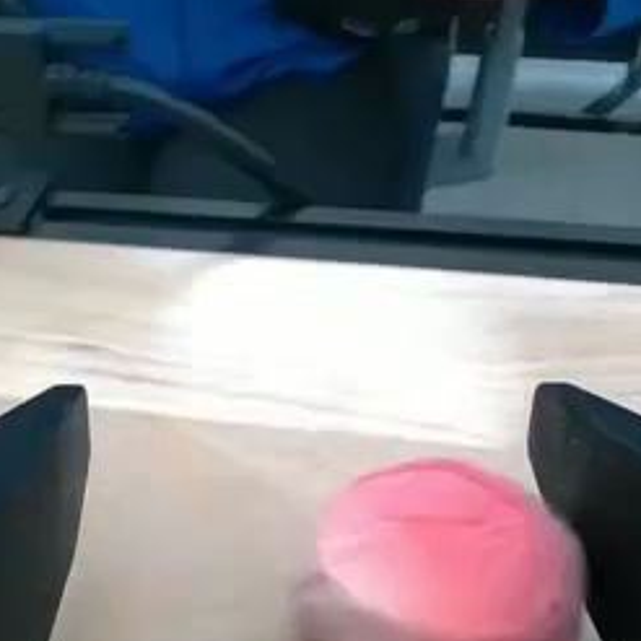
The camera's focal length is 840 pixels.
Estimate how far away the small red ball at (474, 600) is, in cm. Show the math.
Physical size ≈ 2.9 cm
Opposite edges: (299, 600), (582, 600)
Size in the image = 582 − 299 = 283 px
Depth = focal length × physical size ÷ size in the image = 840 × 2.9 ÷ 283 = 8.6 cm
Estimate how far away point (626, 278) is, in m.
0.158
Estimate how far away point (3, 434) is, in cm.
8.9
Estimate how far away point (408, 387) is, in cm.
13.7
